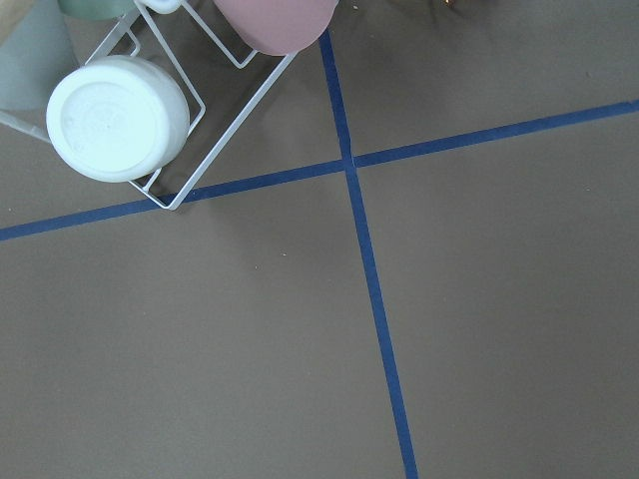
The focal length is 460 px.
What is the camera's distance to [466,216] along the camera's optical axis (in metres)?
0.378

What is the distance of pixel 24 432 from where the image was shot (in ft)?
1.274

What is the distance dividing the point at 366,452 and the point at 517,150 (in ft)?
0.901

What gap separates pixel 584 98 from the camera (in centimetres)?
37.6

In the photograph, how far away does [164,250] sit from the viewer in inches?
15.19

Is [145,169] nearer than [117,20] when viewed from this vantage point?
Yes

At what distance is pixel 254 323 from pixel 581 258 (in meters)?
0.271

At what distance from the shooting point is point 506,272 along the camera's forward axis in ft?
1.233

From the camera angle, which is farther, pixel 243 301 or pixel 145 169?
pixel 243 301

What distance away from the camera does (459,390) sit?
1.234ft

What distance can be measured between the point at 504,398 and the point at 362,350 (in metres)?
0.120

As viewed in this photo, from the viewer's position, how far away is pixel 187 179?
1.265ft

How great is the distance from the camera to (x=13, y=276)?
0.390 metres

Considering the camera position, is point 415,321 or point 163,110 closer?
point 163,110

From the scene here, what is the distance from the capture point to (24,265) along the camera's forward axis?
0.390 metres

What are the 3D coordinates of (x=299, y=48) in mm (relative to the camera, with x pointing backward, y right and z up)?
(-324, -15, 135)

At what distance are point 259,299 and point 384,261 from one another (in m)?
0.108

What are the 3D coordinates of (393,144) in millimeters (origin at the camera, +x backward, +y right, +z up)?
(-381, 61, 80)

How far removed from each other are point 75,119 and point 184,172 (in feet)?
0.531

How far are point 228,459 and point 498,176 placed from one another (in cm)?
32.1

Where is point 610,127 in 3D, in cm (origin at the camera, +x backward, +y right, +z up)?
(-37.4, 23.5, 9.3)
